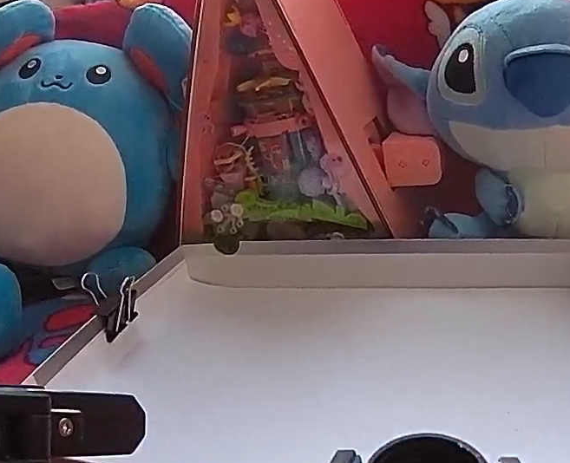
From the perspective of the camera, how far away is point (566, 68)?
0.346 m

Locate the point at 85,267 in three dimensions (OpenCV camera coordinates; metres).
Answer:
(-0.163, 0.025, 0.509)

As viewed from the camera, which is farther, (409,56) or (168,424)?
(409,56)

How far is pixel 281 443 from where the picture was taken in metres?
0.295

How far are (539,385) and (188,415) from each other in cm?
18.2

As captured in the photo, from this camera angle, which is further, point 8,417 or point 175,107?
point 175,107

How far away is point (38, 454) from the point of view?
5.41 inches

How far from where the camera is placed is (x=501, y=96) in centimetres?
36.9

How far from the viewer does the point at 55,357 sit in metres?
0.347

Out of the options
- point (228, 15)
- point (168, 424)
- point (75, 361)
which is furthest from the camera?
point (228, 15)

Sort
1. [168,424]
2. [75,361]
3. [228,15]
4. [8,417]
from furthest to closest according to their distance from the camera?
[228,15] → [75,361] → [168,424] → [8,417]

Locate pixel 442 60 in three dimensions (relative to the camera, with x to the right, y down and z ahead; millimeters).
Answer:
(99, -115, 409)

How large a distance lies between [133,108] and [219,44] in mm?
90

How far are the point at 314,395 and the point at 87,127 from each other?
0.263m

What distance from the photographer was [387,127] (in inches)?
19.04

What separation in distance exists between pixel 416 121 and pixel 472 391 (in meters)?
0.213

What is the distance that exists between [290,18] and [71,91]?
0.176 metres

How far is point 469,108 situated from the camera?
386 mm

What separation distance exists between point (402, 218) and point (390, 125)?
81 mm

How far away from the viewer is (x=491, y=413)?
286 millimetres

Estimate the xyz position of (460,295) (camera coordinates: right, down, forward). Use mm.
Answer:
(109, 39, 393)

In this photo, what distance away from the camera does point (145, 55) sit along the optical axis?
479 mm

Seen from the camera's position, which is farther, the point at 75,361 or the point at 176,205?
the point at 176,205
